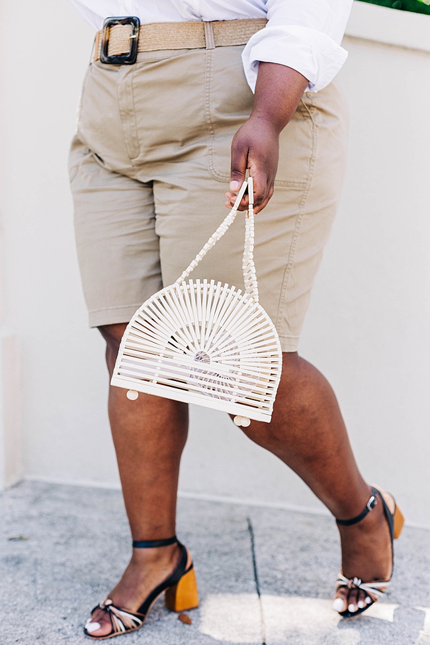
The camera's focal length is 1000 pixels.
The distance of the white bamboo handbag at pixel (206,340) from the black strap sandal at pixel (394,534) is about 0.70 m.
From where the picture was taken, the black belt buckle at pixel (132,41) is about 1.64 m away.
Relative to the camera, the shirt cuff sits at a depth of 1.51 m.
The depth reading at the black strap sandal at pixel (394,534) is 1.96 m.
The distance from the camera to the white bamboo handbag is 1.50 m.
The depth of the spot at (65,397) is 2.38 m.
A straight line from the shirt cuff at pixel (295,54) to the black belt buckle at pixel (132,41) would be 0.29 m long.
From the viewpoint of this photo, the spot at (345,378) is 2.26 m away.
